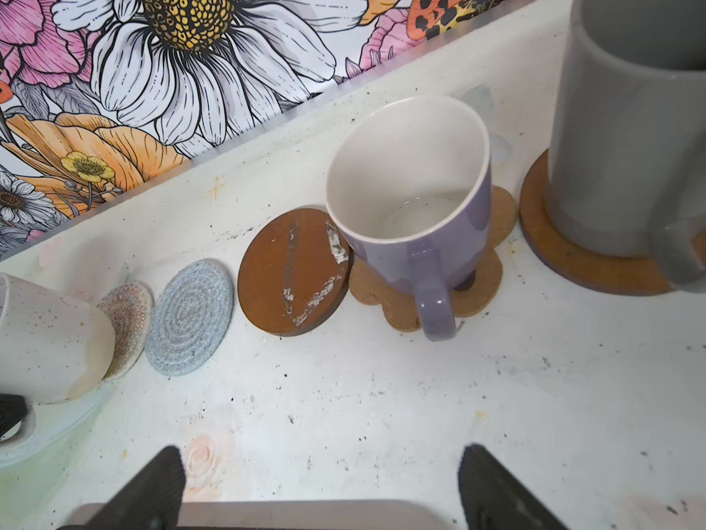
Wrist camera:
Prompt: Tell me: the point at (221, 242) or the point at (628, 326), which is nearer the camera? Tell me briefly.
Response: The point at (628, 326) is the nearer one.

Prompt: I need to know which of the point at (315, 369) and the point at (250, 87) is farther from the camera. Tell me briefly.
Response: The point at (250, 87) lies farther out.

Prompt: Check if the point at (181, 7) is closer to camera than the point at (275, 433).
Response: No

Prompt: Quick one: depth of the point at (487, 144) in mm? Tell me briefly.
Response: 164 mm.

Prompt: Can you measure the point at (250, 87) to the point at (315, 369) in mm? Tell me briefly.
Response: Looks like 320 mm.

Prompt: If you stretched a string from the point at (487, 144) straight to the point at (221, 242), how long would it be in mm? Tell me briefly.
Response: Close to 273 mm.

